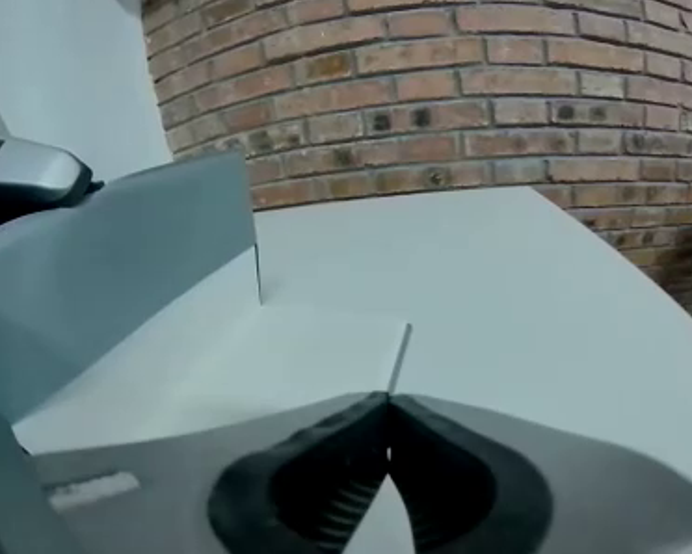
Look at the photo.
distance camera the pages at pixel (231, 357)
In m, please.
Approx. 0.231 m.
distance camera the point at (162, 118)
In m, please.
Approx. 0.572 m.
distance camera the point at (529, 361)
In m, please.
Approx. 0.170 m.
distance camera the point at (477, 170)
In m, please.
Approx. 0.505 m.
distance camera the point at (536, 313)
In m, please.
Approx. 0.206 m.
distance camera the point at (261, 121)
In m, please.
Approx. 0.540 m.
